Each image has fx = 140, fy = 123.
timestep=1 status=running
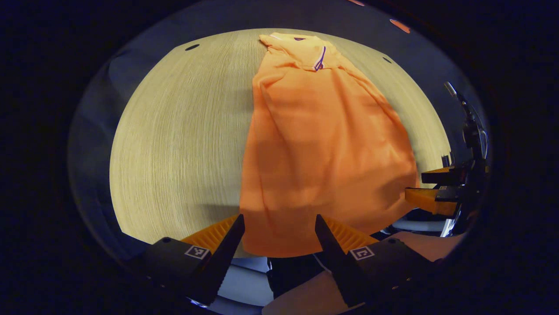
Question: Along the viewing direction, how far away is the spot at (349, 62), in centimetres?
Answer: 25.9cm

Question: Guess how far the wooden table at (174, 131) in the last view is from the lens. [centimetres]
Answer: 17.7cm

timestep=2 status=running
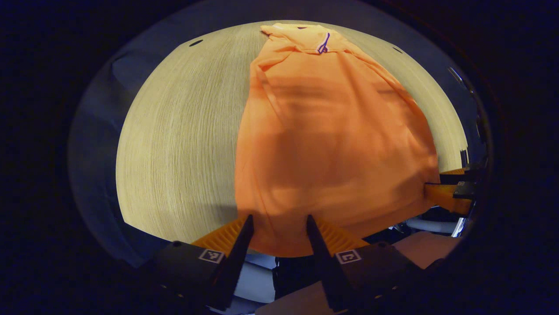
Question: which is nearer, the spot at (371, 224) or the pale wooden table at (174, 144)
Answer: the spot at (371, 224)

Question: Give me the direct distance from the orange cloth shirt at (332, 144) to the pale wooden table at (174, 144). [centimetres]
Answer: 21.7cm

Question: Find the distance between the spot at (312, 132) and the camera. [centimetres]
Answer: 15.9cm

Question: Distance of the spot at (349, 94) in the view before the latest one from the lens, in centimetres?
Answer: 21.4cm

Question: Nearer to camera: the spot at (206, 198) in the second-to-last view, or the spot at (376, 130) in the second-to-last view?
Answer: the spot at (206, 198) in the second-to-last view

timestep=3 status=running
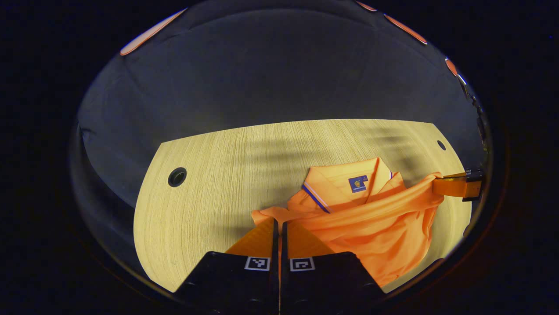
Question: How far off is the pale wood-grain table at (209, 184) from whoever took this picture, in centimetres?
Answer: 26.3cm

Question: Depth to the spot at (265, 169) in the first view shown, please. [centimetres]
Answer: 17.7cm

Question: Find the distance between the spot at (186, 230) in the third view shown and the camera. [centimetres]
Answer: 19.9cm

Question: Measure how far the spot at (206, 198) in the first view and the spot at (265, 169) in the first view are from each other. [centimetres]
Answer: 9.3cm

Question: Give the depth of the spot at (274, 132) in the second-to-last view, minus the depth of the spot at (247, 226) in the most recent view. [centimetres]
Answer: -5.0cm

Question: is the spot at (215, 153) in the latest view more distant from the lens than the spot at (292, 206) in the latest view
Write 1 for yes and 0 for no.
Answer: 1

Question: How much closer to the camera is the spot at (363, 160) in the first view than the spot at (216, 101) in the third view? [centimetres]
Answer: 9.4cm

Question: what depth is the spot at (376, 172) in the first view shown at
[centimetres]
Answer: 18.6cm

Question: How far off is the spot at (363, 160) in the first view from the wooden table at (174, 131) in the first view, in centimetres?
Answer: 30.3cm

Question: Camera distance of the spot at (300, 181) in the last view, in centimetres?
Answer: 26.3cm

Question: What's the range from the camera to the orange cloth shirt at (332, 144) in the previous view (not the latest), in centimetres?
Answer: 15.7cm

